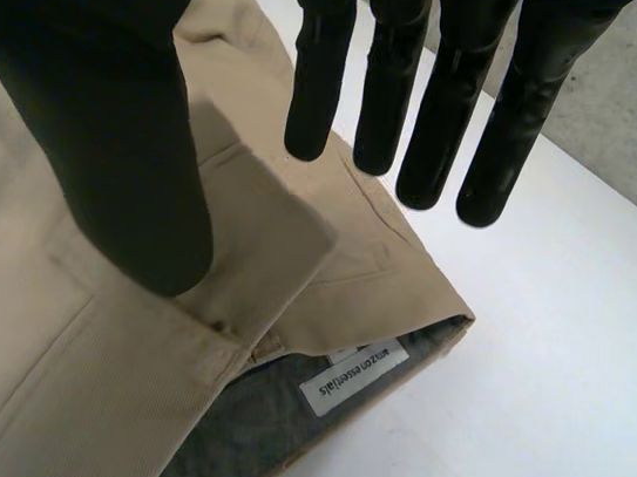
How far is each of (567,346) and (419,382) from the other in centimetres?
14.5

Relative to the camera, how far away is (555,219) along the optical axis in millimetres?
469

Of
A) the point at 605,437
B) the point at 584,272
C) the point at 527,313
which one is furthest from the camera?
the point at 584,272

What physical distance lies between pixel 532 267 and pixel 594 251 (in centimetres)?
12.0

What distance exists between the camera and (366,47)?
62.4 cm

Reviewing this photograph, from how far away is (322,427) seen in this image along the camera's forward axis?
207 millimetres

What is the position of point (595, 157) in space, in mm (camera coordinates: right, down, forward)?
(372, -109, 616)

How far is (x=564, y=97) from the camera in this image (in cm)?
61.2

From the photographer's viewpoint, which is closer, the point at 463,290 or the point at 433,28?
the point at 463,290

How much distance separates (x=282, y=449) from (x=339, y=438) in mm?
31

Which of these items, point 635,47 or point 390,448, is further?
point 635,47

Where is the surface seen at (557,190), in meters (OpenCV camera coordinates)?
(0.276, -0.055, 0.529)

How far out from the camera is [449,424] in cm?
24.0

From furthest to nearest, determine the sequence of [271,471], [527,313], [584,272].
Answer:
[584,272] > [527,313] > [271,471]

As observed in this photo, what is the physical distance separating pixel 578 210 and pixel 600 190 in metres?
0.104

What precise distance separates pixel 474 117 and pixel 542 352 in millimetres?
374

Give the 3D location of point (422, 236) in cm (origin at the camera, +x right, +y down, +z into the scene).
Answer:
(7.9, -0.2, 35.0)

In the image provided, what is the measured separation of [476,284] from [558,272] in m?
0.111

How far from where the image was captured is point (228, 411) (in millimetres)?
193

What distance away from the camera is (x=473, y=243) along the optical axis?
37.2 centimetres

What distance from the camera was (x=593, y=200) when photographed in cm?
55.0

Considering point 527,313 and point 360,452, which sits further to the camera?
point 527,313

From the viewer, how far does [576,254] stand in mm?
432
